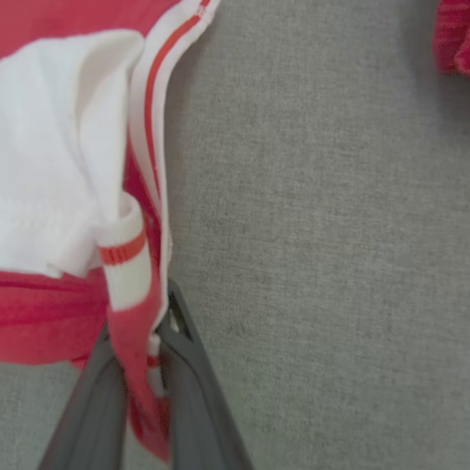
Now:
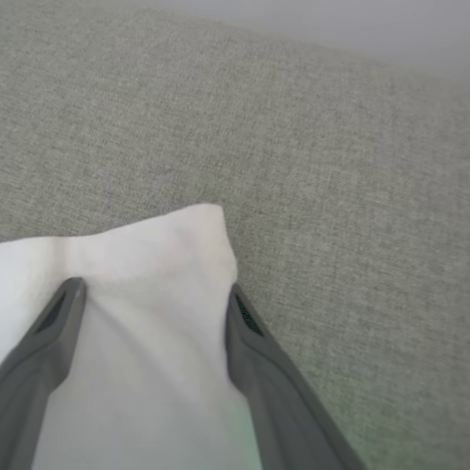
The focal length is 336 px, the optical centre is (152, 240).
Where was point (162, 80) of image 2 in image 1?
out of view
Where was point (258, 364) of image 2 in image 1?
on the gripper
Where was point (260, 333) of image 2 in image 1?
on the gripper
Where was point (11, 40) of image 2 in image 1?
out of view
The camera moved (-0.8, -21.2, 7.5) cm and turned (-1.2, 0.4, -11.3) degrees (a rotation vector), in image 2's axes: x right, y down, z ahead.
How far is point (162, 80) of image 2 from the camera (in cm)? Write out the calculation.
In image 1: out of view, so can't triangulate
Depth by eye ≈ 13.6 cm
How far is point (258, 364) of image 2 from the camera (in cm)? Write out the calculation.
In image 1: it moves with the camera, so can't triangulate
Depth by eye ≈ 7.4 cm
